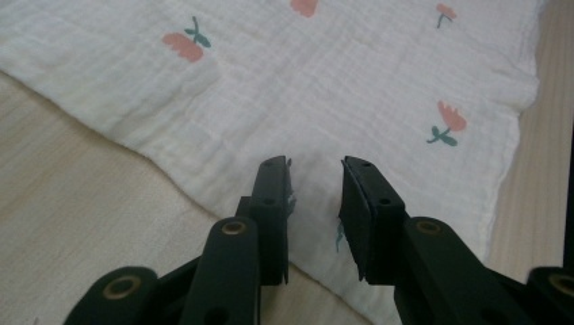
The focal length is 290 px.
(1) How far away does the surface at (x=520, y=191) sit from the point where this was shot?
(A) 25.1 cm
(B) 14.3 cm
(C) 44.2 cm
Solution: B
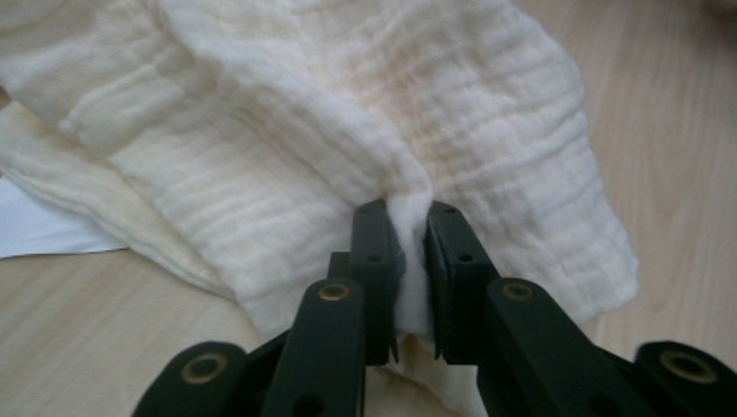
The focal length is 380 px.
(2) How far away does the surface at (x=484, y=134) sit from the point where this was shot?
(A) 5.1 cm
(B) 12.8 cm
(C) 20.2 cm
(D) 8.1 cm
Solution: B
